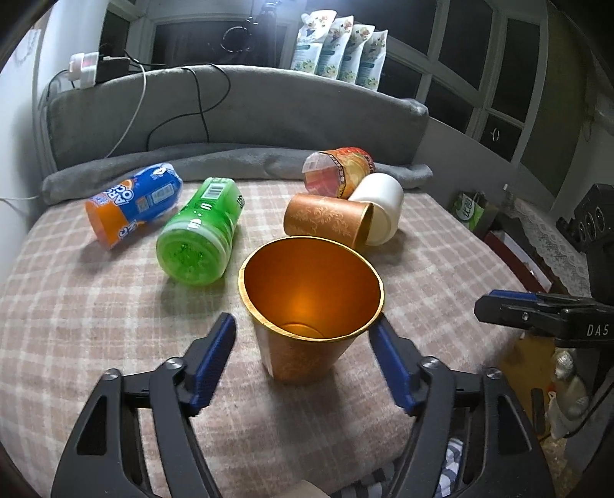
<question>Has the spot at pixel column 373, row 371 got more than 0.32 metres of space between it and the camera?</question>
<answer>No</answer>
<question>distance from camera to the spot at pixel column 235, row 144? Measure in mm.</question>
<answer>379 millimetres</answer>
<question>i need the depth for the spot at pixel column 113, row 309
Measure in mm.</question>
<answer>158 millimetres</answer>
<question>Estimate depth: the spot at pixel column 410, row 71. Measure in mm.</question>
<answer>1026 millimetres</answer>
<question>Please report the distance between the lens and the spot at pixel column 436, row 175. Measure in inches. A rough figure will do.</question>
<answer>23 inches</answer>
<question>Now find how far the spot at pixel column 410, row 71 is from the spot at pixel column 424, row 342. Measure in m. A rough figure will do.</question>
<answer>1.58 metres</answer>
